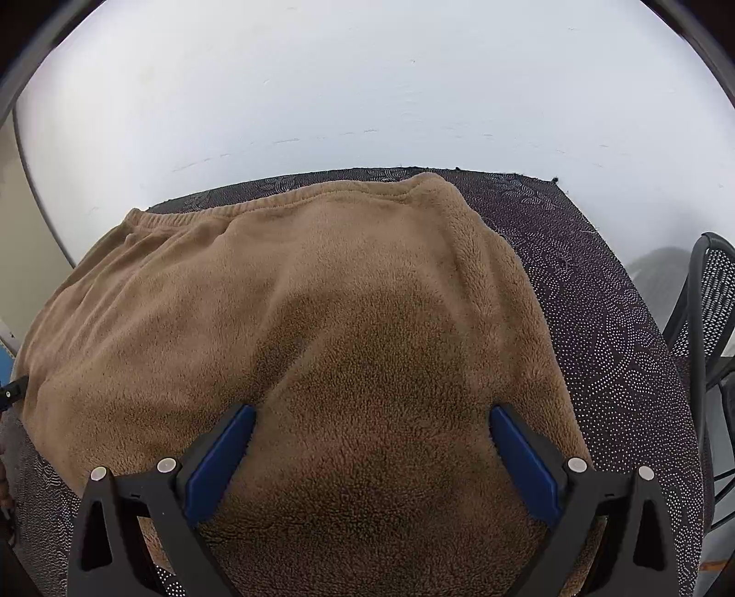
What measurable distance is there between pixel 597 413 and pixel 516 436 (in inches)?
4.31

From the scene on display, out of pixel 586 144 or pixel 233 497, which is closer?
pixel 233 497

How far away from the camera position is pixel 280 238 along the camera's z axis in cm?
18.6

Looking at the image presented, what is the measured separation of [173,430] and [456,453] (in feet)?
0.399

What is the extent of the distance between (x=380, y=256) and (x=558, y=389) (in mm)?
112

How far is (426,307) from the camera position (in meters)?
0.129

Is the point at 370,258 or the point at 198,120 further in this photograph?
the point at 198,120

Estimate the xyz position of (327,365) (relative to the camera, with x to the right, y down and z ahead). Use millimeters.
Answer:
(-18, 21, 114)

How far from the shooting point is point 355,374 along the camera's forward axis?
113 millimetres

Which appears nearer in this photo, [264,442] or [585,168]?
[264,442]

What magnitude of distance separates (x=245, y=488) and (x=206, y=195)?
49.2cm

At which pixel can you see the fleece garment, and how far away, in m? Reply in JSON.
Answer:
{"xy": [321, 321], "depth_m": 0.128}

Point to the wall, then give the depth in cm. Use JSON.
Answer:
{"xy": [367, 92], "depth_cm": 31.5}

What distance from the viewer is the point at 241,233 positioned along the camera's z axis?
19.0cm

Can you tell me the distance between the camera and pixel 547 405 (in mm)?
98

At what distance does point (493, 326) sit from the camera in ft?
0.417

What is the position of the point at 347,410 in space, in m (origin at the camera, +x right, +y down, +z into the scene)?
(-0.009, 0.037, 0.105)

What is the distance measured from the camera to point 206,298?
14.4 centimetres

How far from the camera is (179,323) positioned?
13.3 centimetres
